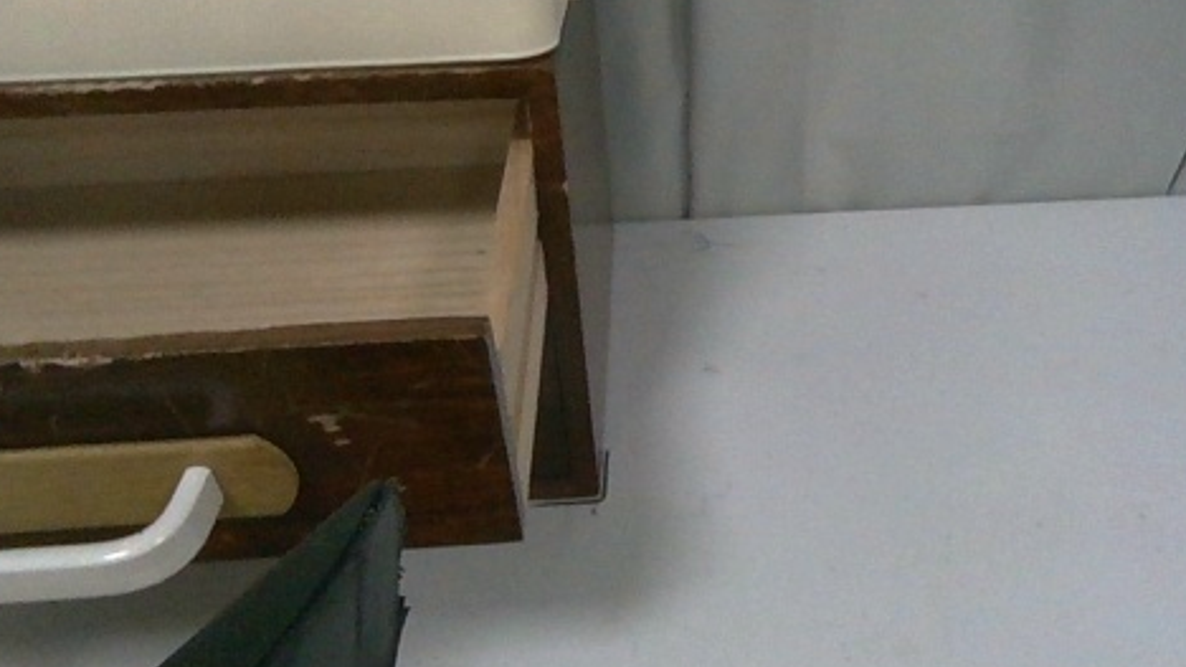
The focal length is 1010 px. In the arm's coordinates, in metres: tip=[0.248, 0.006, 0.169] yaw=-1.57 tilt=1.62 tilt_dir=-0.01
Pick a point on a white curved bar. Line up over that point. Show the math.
White curved bar: pixel (120, 566)
Going straight down, the gripper lands: below the image
Gap right in the image ≈ -0.155 m
Gap up in the image ≈ 0.109 m
Image right, in the arm's axes = (cos(yaw), sin(yaw)) = (cos(-1.57), sin(-1.57)) = (0.001, -1.000)
Image up, in the arm's axes = (-sin(yaw), cos(yaw)) = (1.000, 0.001)
Move = gap right * image right + gap up * image up = -0.155 * (0.001, -1.000) + 0.109 * (1.000, 0.001) = (0.109, 0.155) m
New position = tip + move = (0.248, 0.006) + (0.109, 0.155) = (0.357, 0.161) m
Distance to move = sqrt(0.109^2 + 0.155^2) = 0.189 m
Lined up before moving (within 0.02 m)? 0.189 >= 0.02, so no
